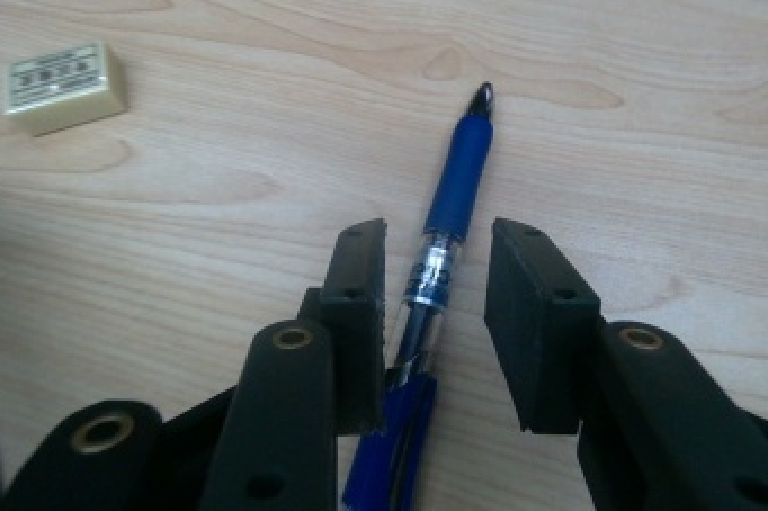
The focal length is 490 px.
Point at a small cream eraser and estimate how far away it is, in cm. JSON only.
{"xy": [61, 86], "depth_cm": 15.2}
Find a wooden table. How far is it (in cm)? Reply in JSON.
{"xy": [701, 106], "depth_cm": 15.3}
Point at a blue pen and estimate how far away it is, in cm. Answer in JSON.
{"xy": [458, 183], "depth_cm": 13.6}
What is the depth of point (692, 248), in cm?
13.4
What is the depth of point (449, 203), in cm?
13.3
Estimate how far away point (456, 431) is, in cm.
11.9
